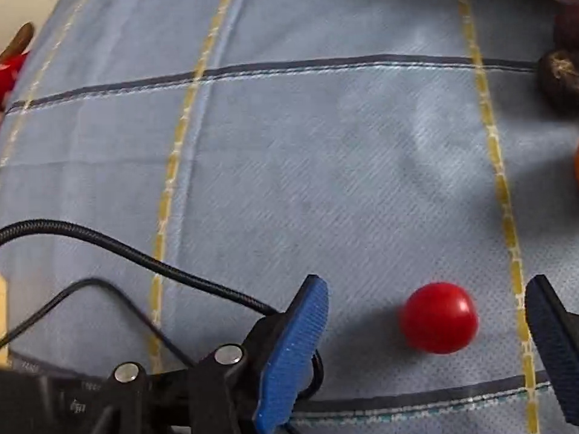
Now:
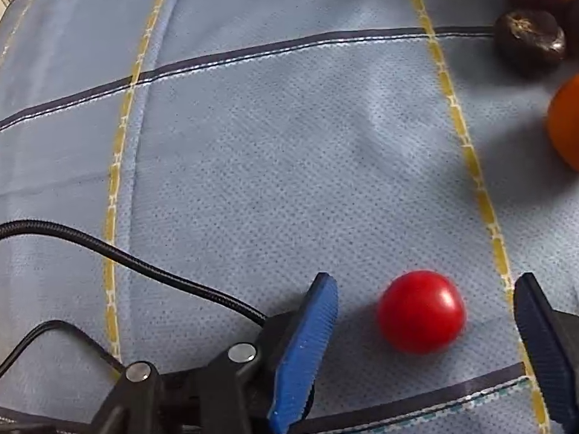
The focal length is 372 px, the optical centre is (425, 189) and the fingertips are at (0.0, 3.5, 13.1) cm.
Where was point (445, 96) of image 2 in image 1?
[485, 126]
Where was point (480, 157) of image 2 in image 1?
[510, 186]
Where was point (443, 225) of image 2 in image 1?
[470, 244]
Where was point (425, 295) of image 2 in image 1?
[444, 304]
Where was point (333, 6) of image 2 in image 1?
[389, 29]
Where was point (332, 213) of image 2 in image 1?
[372, 222]
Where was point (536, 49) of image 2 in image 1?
[573, 90]
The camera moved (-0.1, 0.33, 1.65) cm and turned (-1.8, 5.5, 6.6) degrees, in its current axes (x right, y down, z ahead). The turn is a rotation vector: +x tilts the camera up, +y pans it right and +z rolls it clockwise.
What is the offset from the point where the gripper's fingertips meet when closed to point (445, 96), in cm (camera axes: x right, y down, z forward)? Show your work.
In image 1: (485, 126)
Lens distortion: too large to triangulate
Depth ≈ 16.7 cm
Right of the camera = (x − centre x) × depth / focal length = (445 − 425) × 16.7 / 372 = 0.9 cm
Down from the camera = (y − centre y) × depth / focal length = (96 − 189) × 16.7 / 372 = -4.2 cm
From the fingertips = (right, down, depth) − fingertips = (0.9, -4.2, 16.7) − (0.0, 3.5, 13.1) = (0.9, -7.7, 3.6) cm
Between the fingers? no
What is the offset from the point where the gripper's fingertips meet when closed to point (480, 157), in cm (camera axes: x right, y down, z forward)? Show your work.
In image 1: (510, 186)
Lens distortion: small
Corrected for the turn = (510, 186) rotated by (1.8, -5.5, -6.6) degrees = (472, 167)
Disparity in y = 167 − 157 = 10 px
Pixels from centre = 167 − 189 = -22 px
Depth = (focal length × move down − pixels from centre × move ahead) / disparity = (372 × 0.33 − (-22) × 1.65) / 10 = (122.76 − (-36.3)) / 10 = 159.06 / 10 = 15.9 cm
Right of the camera = (x − centre x) × depth / focal length = (480 − 425) × 15.9 / 372 = 2.4 cm
Down from the camera = (y − centre y) × depth / focal length = (157 − 189) × 15.9 / 372 = -1.4 cm
From the fingertips = (right, down, depth) − fingertips = (2.4, -1.4, 15.9) − (0.0, 3.5, 13.1) = (2.4, -4.9, 2.8) cm
Between the fingers? no
